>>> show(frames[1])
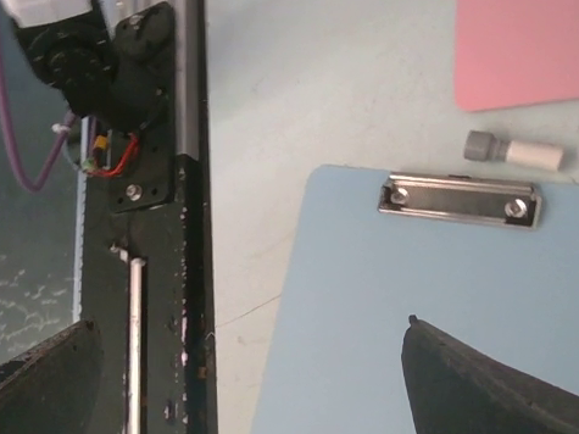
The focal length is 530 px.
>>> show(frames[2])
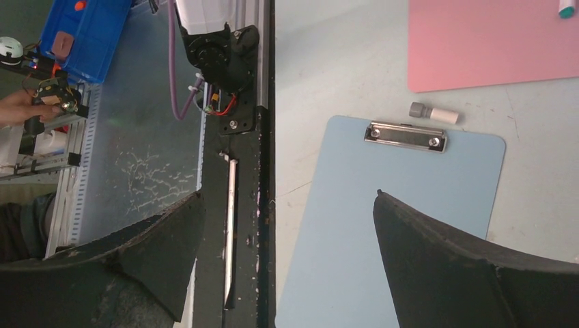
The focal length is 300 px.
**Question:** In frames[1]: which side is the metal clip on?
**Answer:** right

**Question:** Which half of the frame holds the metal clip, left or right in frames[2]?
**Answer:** right

